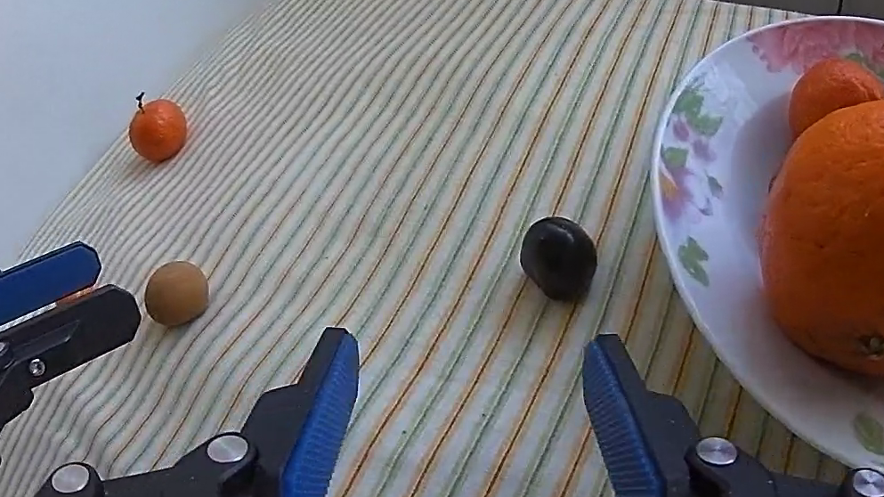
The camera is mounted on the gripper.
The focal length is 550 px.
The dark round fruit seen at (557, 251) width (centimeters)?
2.6 centimeters
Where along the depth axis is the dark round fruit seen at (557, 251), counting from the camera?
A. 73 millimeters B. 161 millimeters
B
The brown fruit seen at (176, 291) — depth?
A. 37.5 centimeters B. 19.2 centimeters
B
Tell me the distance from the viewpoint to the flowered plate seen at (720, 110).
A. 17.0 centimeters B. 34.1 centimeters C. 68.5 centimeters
A
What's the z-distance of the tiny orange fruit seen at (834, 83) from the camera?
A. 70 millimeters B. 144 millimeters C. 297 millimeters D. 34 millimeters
B
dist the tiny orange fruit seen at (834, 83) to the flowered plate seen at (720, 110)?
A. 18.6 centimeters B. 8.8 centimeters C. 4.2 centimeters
C
